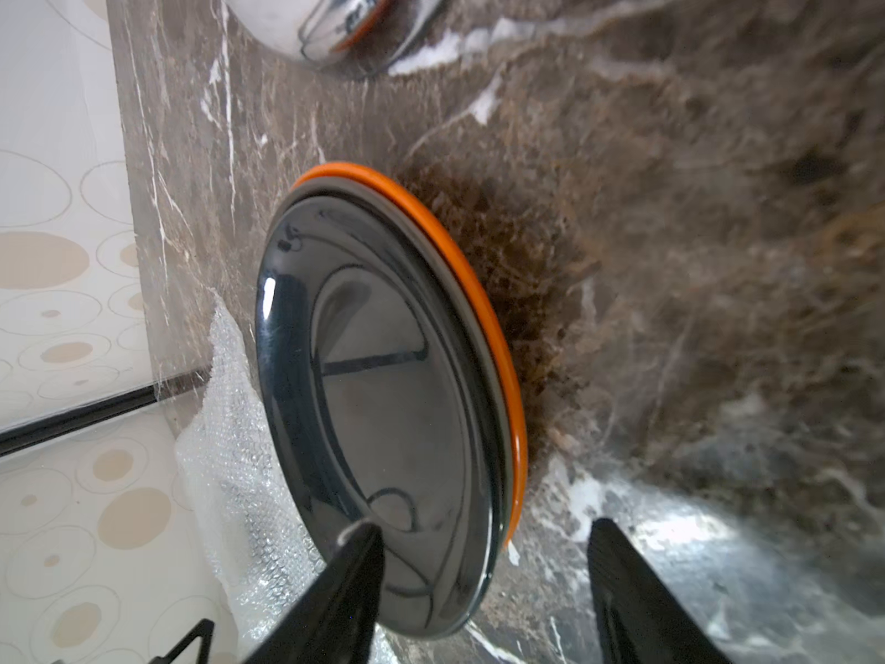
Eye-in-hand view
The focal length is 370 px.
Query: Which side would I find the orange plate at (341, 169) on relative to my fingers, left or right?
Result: left
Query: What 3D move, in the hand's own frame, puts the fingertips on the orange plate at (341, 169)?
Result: left by 4.6 cm, up by 7.8 cm, forward by 6.1 cm
